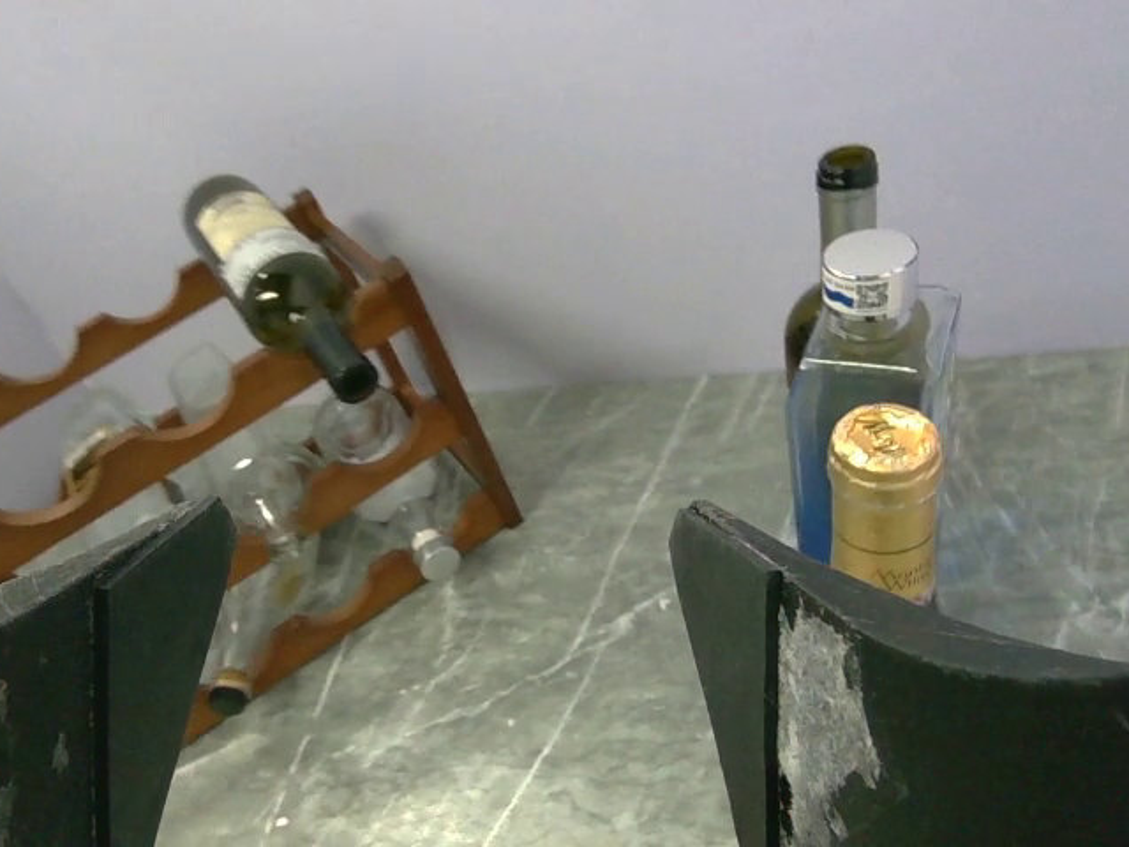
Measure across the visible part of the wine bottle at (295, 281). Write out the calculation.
Physical span ≈ 6.9 cm
Edges: (243, 316), (328, 260)
Span in pixels = √((328 - 243)² + (316 - 260)²) = 102 px
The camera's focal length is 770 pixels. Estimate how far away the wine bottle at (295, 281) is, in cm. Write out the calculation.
Depth = focal length × physical span / span in pixels = 770 × 6.9 / 102 = 52.1 cm
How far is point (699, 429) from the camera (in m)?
0.68
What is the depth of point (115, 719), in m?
0.10
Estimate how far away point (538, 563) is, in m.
0.63
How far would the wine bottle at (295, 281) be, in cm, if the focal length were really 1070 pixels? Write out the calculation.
Depth = focal length × physical span / span in pixels = 1070 × 6.9 / 102 = 72.4 cm
